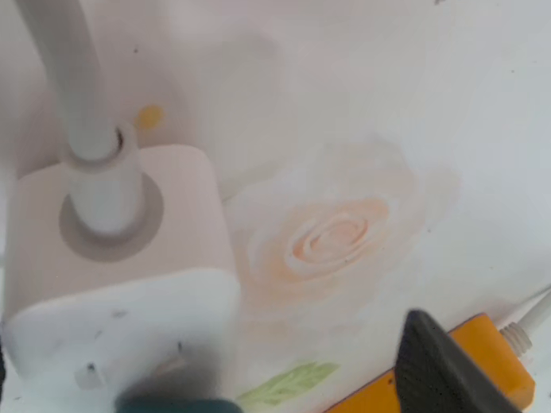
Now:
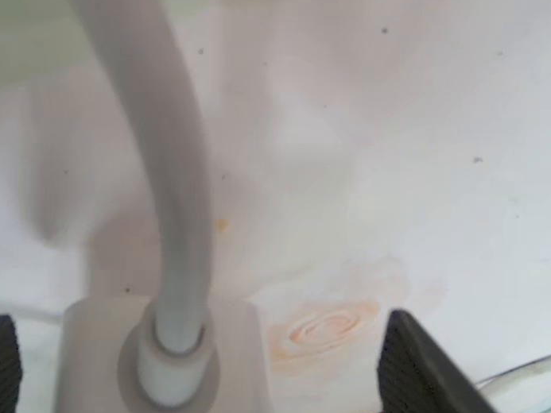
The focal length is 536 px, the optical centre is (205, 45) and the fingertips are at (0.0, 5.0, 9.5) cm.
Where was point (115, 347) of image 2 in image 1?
[52, 213]
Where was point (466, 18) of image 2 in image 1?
out of view
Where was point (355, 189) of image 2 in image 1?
[302, 63]
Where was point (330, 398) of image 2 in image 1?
[369, 326]
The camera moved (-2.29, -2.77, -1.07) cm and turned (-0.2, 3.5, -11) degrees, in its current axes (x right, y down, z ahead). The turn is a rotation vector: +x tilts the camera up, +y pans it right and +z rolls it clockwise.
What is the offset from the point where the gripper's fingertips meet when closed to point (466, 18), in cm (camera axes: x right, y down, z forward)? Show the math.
In image 1: out of view, so can't triangulate
Depth ≈ 10.1 cm
Right of the camera = (x - centre x) × depth / focal length = (466 - 205) × 10.1 / 536 = 4.9 cm
Down from the camera = (y - centre y) × depth / focal length = (18 - 45) × 10.1 / 536 = -0.5 cm
Offset = (right, down, depth) - fingertips = (4.9, -0.5, 10.1) - (0.0, 5.0, 9.5) = (4.9, -5.5, 0.6) cm
Between the fingers? no
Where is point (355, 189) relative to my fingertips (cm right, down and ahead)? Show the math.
In image 1: (302, 63)
Lens distortion: small
With the camera's turn undone = (302, 63) rotated by (0.2, -3.5, 11) degrees = (264, 76)
Disparity in y = 76 - 189 = -113 px
Pixels from centre = 76 - 45 = 31 px
Depth = (focal length × move down - pixels from centre × move ahead) / disparity = (536 × (-2.77) - 31 × (-1.07)) / (-113) = (-1484.72 - (-33.17)) / (-113) = -1451.55 / (-113) = 12.8 cm
Right of the camera ≈ 3.6 cm
Down from the camera ≈ 3.2 cm
Offset = (right, down, depth) - fingertips = (3.6, 3.2, 12.8) - (0.0, 5.0, 9.5) = (3.6, -1.8, 3.3) cm
Between the fingers? no
